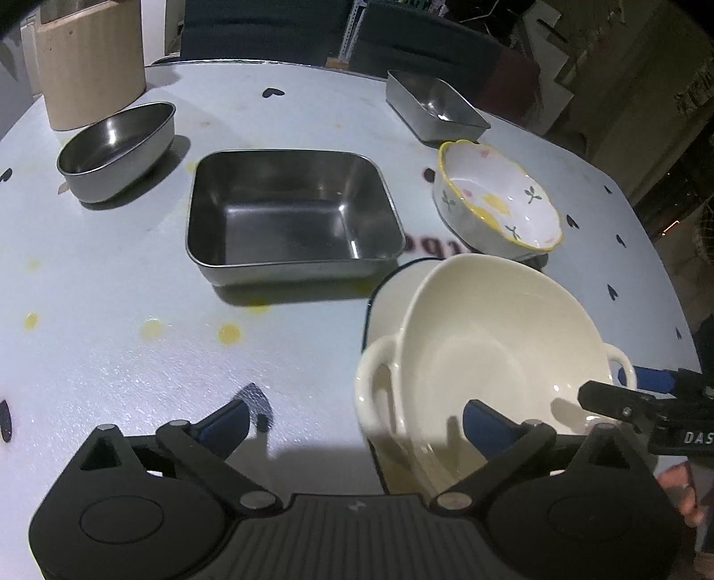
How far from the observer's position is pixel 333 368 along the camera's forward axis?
8.31 inches

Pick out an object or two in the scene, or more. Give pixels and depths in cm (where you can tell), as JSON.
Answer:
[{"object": "oval steel bowl", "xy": [116, 147], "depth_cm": 22.1}, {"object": "beige cylindrical container", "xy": [89, 62]}, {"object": "smaller rectangular steel dish", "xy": [433, 106]}, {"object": "square steel dish", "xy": [290, 219], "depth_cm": 25.1}, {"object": "pale blue tabletop", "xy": [111, 312], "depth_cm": 18.2}]

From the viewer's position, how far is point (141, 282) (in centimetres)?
19.7

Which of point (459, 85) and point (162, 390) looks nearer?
point (162, 390)

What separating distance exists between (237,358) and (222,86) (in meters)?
0.365

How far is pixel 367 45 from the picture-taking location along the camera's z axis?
0.605 metres

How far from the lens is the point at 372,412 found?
0.130m

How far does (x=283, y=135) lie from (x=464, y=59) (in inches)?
28.47

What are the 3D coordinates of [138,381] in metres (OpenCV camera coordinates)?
(-0.133, 0.033, 0.171)

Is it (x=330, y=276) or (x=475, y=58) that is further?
(x=475, y=58)

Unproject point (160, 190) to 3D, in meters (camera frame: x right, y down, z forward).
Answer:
(-0.167, -0.116, 0.232)

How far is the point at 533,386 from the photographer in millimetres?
221

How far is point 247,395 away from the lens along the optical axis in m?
0.189

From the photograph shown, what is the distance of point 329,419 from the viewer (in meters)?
0.197

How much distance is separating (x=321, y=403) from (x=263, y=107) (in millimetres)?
333

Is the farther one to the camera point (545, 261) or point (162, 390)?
point (545, 261)

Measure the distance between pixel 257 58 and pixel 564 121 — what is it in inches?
104.50

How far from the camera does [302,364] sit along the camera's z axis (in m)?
0.207
